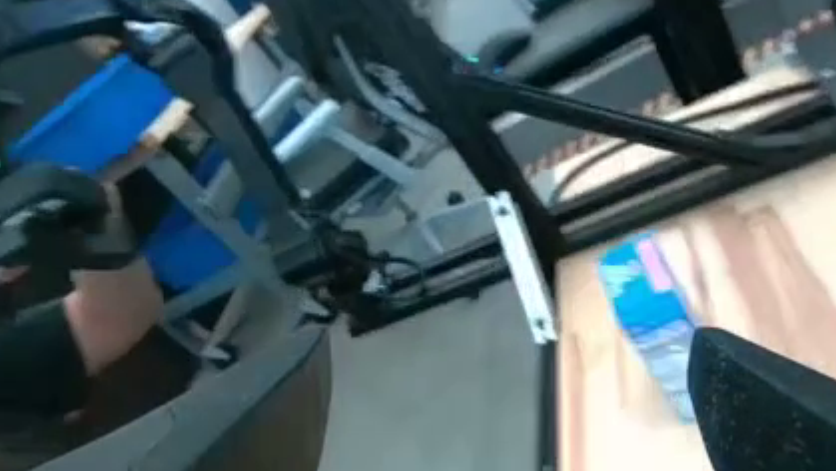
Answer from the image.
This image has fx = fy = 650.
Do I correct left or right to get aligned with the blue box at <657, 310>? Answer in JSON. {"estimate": "right"}
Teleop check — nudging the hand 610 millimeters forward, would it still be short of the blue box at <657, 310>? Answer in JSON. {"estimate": false}
